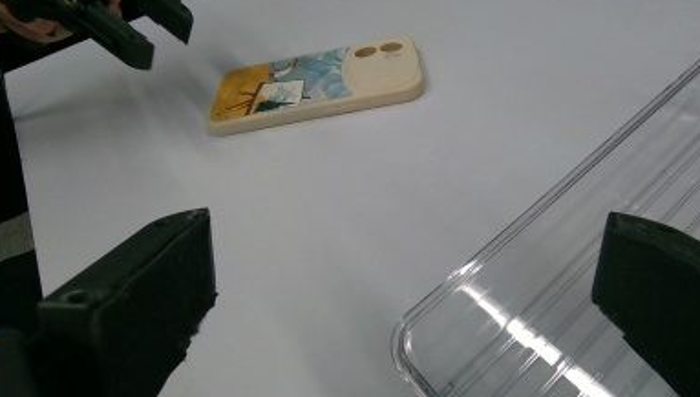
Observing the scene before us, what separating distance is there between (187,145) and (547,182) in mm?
256

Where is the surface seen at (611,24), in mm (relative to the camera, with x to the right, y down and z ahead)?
(203, -135, 297)

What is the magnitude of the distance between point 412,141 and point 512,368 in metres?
0.148

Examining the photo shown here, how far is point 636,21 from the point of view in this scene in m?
0.293

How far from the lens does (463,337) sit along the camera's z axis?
0.172 m

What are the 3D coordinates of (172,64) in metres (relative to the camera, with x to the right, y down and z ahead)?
(-0.183, -0.138, 0.413)

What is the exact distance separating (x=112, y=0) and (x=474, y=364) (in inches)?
13.09

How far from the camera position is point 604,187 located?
0.205m

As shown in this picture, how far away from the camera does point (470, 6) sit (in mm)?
362

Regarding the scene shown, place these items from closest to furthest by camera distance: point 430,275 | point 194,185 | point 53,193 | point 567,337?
point 567,337 < point 430,275 < point 194,185 < point 53,193

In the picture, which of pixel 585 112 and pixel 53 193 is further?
pixel 53 193

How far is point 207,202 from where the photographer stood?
265 millimetres

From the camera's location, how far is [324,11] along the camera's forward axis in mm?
418

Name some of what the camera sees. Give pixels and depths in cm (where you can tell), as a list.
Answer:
- clear tray (571,293)
- phone case (318,83): 30.6 cm

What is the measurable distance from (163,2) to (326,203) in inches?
7.15

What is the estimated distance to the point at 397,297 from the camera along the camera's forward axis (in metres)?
0.191

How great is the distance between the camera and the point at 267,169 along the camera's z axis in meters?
0.273

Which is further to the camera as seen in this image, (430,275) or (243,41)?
(243,41)
